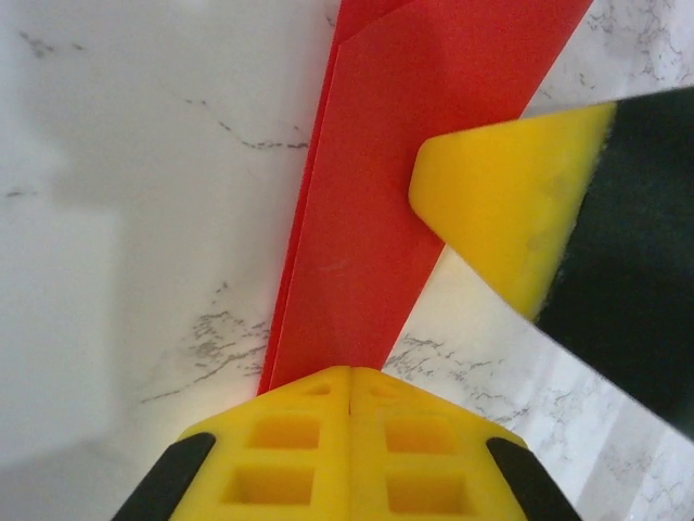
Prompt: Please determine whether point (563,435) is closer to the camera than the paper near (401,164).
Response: No

